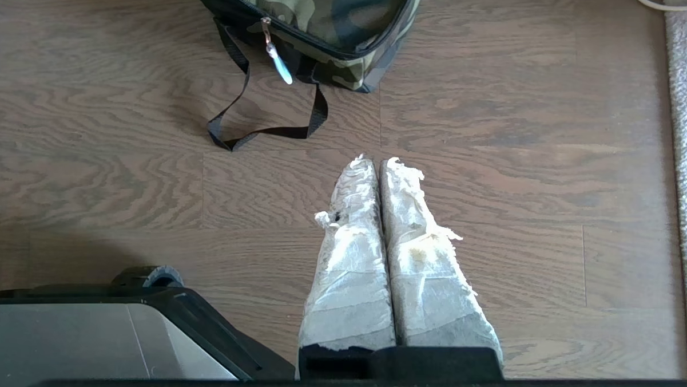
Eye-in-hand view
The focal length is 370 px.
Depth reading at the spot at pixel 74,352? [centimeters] about 36.6 cm
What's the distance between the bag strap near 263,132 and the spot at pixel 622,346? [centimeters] about 66.9 cm
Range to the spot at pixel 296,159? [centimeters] about 61.5 cm
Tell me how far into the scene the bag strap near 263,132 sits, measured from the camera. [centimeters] about 61.9 cm
